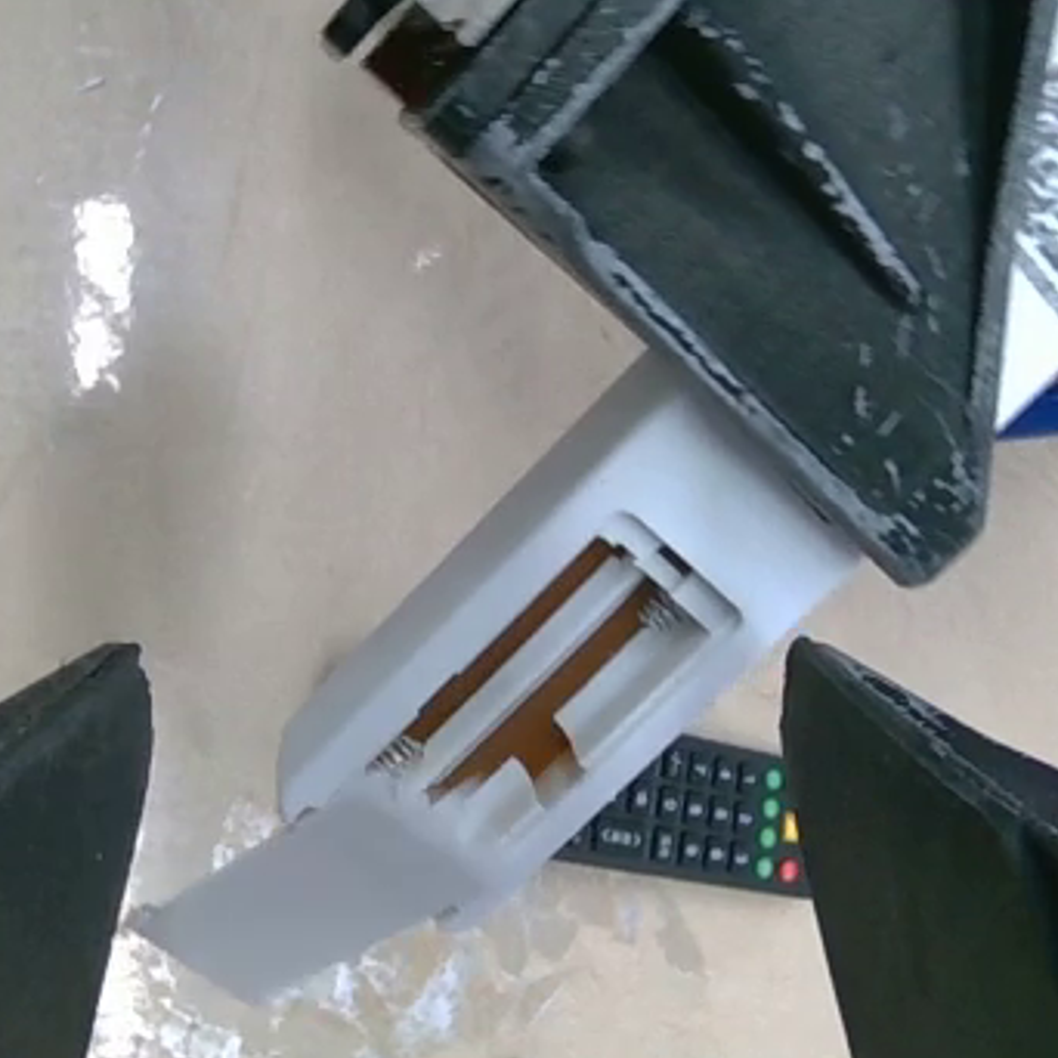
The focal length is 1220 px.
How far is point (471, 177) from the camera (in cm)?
11.1
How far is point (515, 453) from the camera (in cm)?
40.9
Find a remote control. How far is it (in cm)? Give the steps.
Pixel: (709, 815)
Edges: (683, 877), (704, 739)
Span in pixels = √((704 − 683)² + (877 − 739)²) = 140 px
Physical span ≈ 4.5 cm
Depth = focal length × physical span ÷ span in pixels = 1220 × 4.5 ÷ 140 = 39.2 cm
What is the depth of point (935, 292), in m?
0.133
